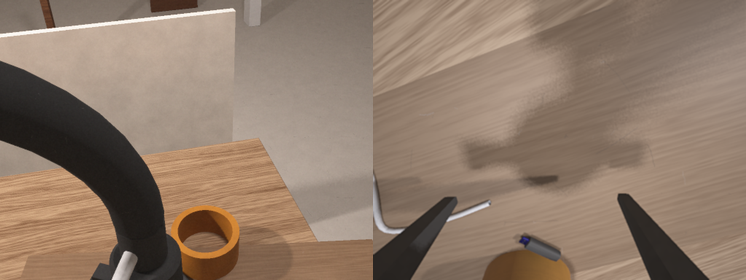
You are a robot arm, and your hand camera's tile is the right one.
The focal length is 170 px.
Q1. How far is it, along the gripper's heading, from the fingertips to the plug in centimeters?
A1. 2.2

